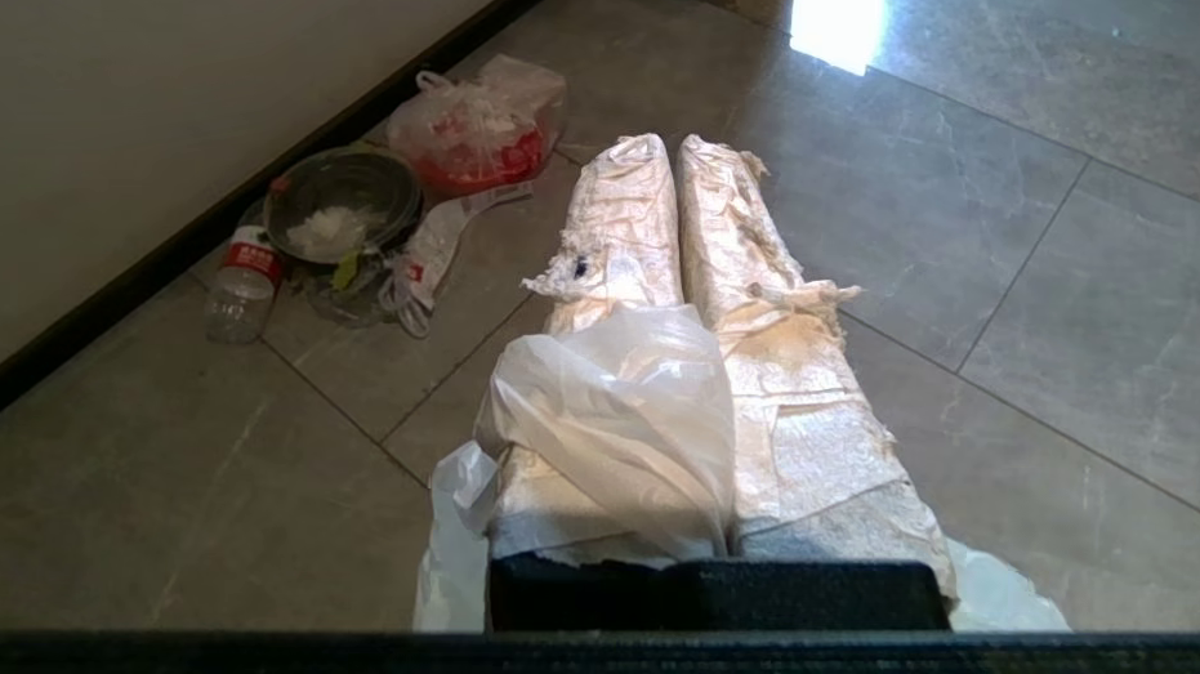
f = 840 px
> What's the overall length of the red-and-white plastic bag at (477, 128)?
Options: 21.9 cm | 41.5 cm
21.9 cm
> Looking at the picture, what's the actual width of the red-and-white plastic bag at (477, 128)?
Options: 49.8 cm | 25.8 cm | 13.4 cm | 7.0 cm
13.4 cm
